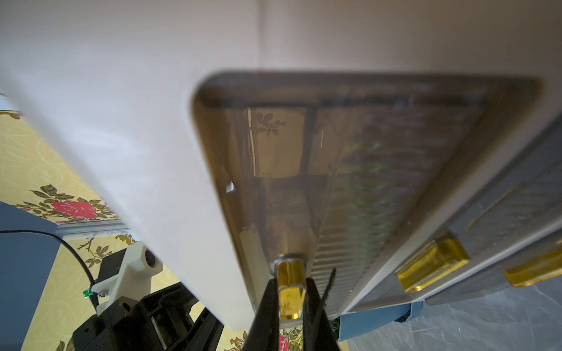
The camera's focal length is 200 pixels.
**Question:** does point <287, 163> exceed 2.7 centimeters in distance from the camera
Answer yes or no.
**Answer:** yes

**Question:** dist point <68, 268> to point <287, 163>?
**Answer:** roughly 92.4 centimeters

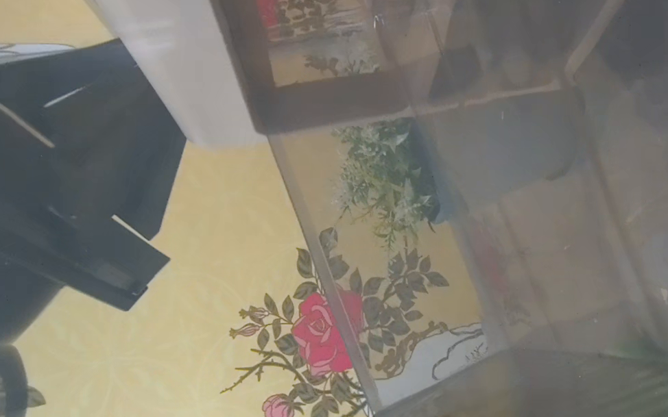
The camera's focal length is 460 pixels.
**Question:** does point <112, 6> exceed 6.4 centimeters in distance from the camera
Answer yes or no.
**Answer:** yes

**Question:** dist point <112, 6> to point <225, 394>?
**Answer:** roughly 66.7 centimeters

